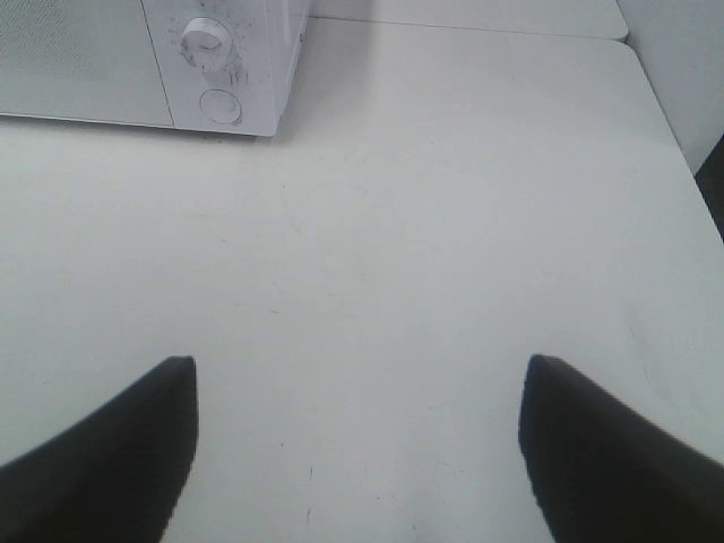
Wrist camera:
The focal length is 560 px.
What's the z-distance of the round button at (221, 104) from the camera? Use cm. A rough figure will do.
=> 49 cm
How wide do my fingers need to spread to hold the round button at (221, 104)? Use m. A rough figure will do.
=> 0.04 m
